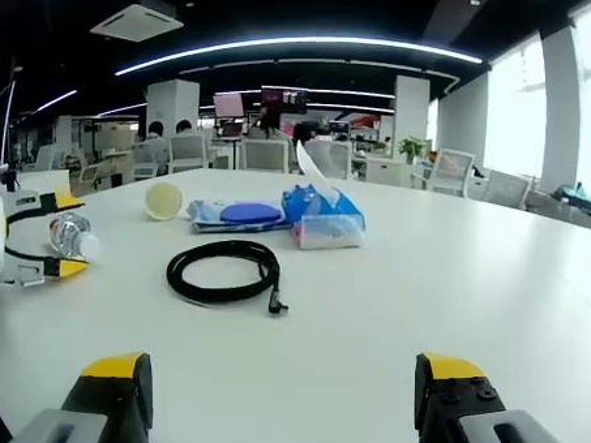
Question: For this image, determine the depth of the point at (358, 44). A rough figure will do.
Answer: I'd say 424 centimeters.

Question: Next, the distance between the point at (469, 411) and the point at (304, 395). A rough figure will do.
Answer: Best guess: 12 centimeters.

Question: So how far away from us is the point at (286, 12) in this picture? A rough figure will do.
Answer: Roughly 334 centimeters.

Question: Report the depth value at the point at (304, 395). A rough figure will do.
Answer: The depth is 15 centimeters.

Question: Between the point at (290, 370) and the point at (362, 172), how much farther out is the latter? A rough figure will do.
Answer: Roughly 317 centimeters farther from the camera.

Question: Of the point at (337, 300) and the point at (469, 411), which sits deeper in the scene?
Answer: I'd go with the point at (337, 300).

